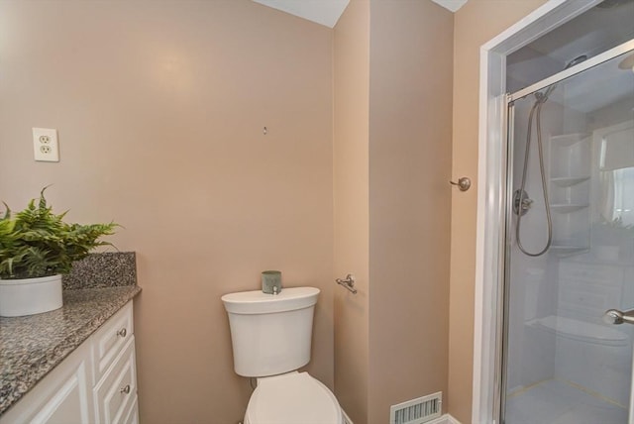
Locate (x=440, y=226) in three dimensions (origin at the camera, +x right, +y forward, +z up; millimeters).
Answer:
(624, 1336, -73)

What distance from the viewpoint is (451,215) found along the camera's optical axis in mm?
1358

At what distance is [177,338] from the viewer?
4.23 feet

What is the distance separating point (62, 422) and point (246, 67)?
4.79ft

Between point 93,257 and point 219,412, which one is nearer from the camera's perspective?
point 93,257

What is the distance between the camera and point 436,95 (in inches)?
51.4

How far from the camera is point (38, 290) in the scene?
31.0 inches

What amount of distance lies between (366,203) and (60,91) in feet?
4.61

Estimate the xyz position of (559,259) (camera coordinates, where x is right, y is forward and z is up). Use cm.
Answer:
(138, 151, -27)

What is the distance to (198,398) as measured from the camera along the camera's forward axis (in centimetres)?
132

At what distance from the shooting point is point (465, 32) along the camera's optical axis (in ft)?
4.23

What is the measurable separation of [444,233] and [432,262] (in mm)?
160

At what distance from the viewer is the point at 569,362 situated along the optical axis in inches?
59.6

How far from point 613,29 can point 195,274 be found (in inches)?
88.5

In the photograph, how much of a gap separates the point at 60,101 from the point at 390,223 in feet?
5.03

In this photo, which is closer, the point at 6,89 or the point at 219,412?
the point at 6,89

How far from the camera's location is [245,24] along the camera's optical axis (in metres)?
1.36

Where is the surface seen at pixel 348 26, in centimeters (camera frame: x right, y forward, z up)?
(16, 133, 94)

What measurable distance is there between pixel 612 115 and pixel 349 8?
1416 millimetres

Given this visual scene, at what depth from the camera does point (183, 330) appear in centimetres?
129
